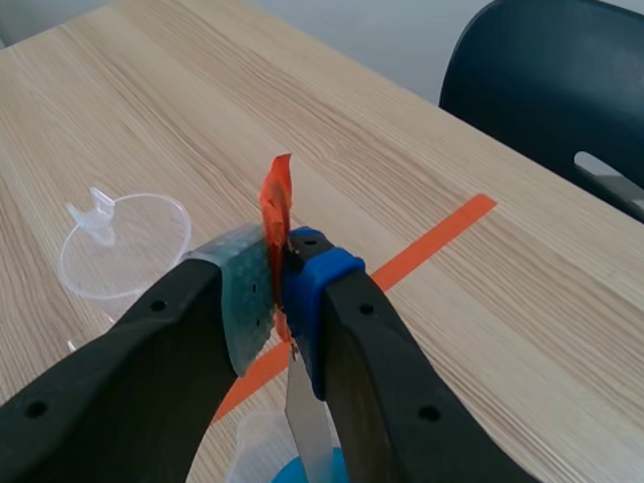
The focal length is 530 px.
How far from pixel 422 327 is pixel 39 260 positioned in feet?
1.15

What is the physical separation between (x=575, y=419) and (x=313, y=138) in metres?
0.34

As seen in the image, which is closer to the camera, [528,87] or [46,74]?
[528,87]

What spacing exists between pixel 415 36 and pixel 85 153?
25.65 inches

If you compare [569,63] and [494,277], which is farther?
[569,63]

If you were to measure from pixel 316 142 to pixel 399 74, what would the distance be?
1.954ft

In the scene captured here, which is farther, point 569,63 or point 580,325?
point 569,63

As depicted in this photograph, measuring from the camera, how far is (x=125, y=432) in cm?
7.4

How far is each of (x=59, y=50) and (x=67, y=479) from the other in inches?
31.50

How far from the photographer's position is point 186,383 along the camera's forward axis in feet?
0.30

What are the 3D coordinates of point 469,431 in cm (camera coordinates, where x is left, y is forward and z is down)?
(-1.8, 6.3, 2.3)

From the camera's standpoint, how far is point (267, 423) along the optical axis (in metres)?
0.36

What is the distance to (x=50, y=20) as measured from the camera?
1.22m

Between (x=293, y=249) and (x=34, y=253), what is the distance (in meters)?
0.46

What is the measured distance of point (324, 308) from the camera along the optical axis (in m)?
0.10

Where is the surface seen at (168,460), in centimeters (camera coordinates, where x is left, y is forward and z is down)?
(2.6, 8.7, 3.7)

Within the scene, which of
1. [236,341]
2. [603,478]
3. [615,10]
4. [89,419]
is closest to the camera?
[89,419]

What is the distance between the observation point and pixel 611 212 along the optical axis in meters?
0.43

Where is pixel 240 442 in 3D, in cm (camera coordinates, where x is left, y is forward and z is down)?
(5.5, 35.1, 13.4)

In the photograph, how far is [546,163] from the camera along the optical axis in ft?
1.87

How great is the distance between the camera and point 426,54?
0.99 metres

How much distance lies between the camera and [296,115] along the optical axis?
562 mm

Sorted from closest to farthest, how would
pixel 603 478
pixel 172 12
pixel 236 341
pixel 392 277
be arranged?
pixel 236 341, pixel 603 478, pixel 392 277, pixel 172 12
